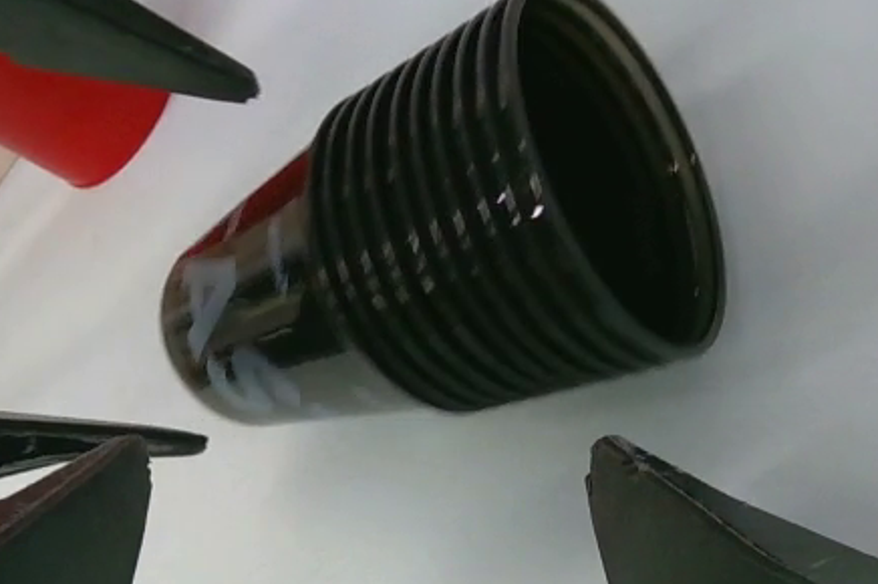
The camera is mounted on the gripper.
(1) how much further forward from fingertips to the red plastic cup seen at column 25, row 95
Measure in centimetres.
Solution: About 26.1 cm along the axis.
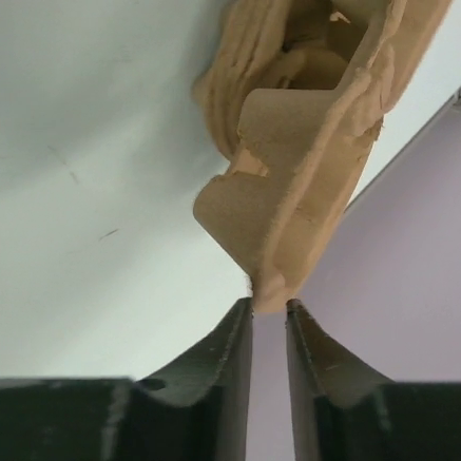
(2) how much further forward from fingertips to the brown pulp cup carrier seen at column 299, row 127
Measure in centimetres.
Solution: About 5.1 cm along the axis.
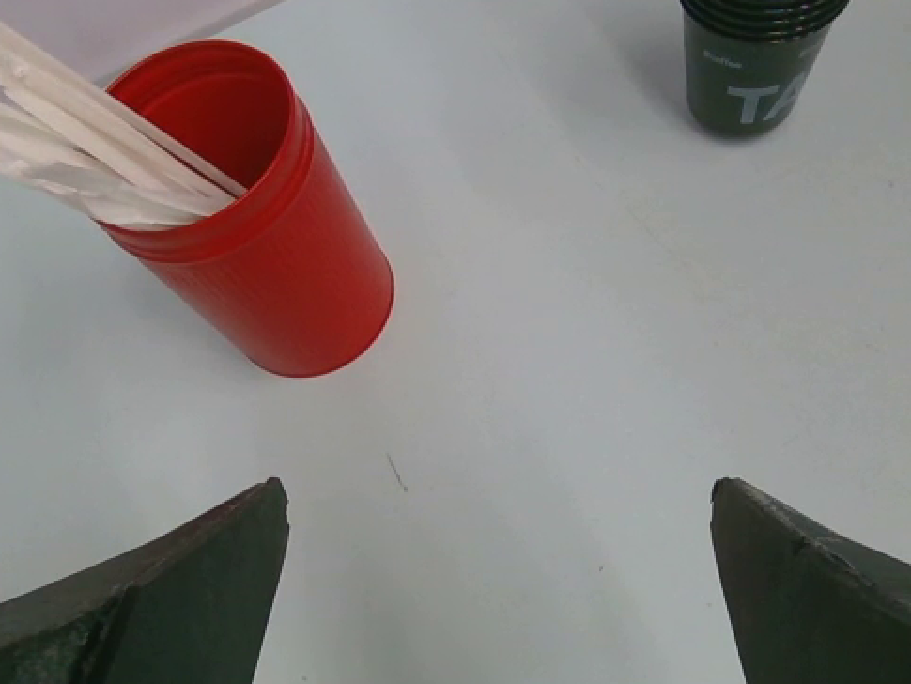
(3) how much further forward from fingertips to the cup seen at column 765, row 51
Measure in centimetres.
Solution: About 29.9 cm along the axis.
